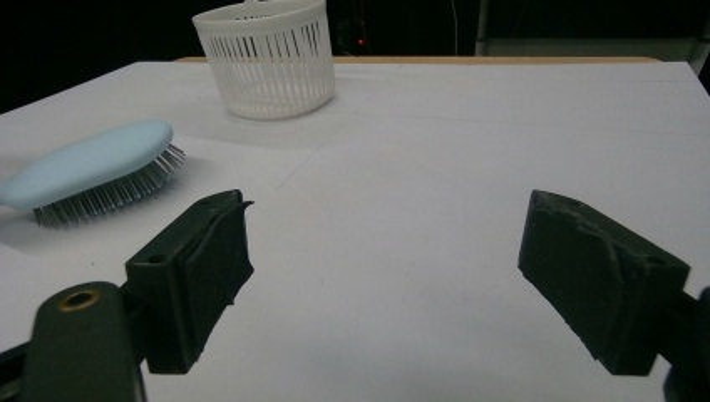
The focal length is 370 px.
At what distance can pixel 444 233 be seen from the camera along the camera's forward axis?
0.203 meters

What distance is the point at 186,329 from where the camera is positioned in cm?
7.1

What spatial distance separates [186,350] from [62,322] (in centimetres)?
2.2

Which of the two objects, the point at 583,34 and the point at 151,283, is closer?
the point at 151,283

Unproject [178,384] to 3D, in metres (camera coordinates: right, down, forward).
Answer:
(-0.073, 0.077, 0.150)

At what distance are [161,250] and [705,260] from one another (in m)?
0.223

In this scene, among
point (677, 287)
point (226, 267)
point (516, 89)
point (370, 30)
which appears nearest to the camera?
point (677, 287)

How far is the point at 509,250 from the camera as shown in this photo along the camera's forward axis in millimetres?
186

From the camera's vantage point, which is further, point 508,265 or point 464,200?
point 464,200

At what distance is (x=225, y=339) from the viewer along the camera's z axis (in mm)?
165

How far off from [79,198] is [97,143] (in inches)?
1.63

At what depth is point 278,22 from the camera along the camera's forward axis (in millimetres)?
302

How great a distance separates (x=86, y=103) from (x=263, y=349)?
1.680 ft

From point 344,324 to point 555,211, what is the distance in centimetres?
11.0

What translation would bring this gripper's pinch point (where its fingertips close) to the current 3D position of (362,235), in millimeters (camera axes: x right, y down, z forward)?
(-4, 13, 97)

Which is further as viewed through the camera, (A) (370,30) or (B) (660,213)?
(A) (370,30)

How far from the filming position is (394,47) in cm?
186.1

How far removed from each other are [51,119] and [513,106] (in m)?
0.542

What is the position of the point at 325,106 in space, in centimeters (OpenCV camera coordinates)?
(-2.9, -9.7, 37.5)

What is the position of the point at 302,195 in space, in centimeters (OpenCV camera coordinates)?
(-3.6, -0.4, 25.1)

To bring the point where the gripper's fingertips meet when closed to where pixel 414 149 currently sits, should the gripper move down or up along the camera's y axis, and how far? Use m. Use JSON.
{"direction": "up", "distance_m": 0.046}

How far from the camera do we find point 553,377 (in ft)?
0.441

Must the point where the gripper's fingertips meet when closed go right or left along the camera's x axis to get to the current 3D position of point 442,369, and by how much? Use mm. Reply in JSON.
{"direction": "right", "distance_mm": 26}

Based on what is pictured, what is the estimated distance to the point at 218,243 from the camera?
3.19 inches

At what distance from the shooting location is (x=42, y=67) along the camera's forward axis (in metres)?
1.037

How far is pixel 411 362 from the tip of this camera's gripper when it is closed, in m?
0.069

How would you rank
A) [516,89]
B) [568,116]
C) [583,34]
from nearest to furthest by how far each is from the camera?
[568,116]
[516,89]
[583,34]
